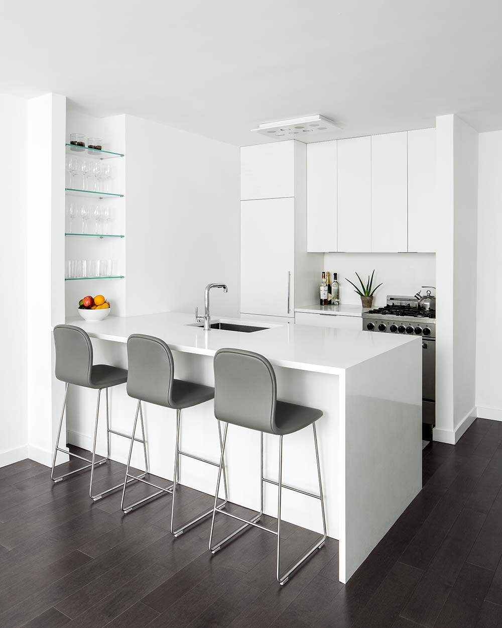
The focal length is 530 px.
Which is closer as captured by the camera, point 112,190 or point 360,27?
point 360,27

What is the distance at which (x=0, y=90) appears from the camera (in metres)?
3.53

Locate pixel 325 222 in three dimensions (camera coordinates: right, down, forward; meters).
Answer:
(0.72, -0.89, 5.14)

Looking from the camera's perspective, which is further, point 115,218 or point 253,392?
point 115,218

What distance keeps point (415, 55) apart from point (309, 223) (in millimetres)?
2437

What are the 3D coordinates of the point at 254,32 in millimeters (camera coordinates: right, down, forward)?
(16, -1374, 2580)

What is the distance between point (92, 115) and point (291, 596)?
367 centimetres

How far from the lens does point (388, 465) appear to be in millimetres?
2863

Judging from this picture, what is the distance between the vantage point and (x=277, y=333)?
3.39 m

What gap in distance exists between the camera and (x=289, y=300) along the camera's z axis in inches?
203

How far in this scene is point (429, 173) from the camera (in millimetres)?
4504

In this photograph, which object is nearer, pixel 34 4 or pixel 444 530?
pixel 34 4

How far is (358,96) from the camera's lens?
3.61 m

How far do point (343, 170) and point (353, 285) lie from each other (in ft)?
3.87

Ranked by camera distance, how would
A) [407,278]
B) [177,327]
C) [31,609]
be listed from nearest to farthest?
[31,609] → [177,327] → [407,278]

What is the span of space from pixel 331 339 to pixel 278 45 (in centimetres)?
164

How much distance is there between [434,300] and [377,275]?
2.33 ft

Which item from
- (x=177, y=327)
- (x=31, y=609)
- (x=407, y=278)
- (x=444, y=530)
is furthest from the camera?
(x=407, y=278)

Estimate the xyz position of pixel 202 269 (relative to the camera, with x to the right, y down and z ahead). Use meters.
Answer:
(-0.46, -0.42, 4.96)

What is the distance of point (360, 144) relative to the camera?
4.84 m

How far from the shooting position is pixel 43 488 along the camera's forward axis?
11.2ft

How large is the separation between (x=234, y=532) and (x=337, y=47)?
264cm

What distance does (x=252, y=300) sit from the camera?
17.6ft
